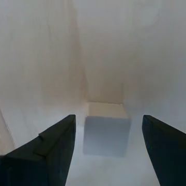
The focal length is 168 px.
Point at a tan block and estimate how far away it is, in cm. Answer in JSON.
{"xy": [106, 135], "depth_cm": 11.4}
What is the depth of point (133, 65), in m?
0.126
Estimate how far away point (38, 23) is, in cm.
11.6
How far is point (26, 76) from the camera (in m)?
0.126
